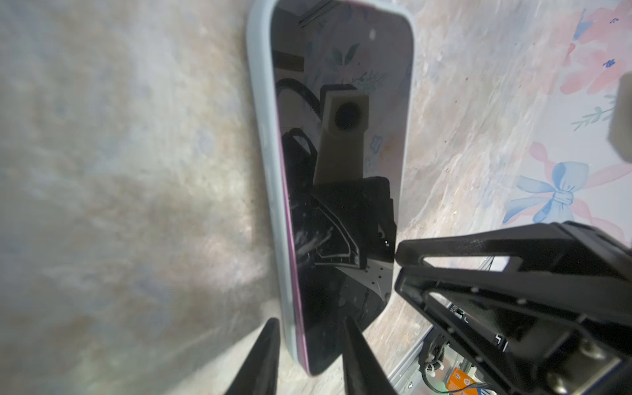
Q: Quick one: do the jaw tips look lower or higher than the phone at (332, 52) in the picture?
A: Lower.
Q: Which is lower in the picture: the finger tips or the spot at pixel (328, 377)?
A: The spot at pixel (328, 377).
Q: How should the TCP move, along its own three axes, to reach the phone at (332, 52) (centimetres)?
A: Right: 0.8cm / up: 9.6cm / forward: 2.6cm.
